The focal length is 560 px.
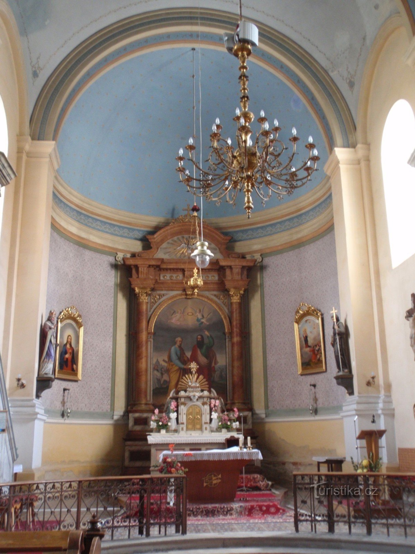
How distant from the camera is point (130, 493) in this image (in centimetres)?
640

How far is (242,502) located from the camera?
8836 mm

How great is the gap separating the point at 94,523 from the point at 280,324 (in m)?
9.65

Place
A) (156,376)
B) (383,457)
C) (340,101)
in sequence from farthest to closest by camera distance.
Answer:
(156,376)
(340,101)
(383,457)

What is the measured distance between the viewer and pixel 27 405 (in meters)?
8.70

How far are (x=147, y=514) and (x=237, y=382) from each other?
6449mm

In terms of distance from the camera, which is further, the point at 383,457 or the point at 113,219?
the point at 113,219

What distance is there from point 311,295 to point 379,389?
3.56 meters

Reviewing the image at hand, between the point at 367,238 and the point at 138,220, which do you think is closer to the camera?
the point at 367,238

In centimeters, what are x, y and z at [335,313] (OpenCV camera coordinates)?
(240, 68, 1042)

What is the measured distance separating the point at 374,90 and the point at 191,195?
5.66m

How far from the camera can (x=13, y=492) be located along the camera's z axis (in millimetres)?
6621

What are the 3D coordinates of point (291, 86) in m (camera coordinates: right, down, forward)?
(1.69, -3.82, 11.23)

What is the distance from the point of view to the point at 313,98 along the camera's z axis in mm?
10945

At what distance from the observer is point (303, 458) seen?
1162 centimetres

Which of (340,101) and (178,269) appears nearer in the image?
(340,101)

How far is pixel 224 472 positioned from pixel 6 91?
696cm

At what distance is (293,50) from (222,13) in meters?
1.52

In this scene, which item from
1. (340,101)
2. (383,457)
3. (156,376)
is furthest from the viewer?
(156,376)

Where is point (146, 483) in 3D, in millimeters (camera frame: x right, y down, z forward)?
(-770, 2593, 7012)

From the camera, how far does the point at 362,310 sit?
9586 mm

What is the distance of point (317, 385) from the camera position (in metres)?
11.8

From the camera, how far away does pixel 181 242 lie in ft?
45.1
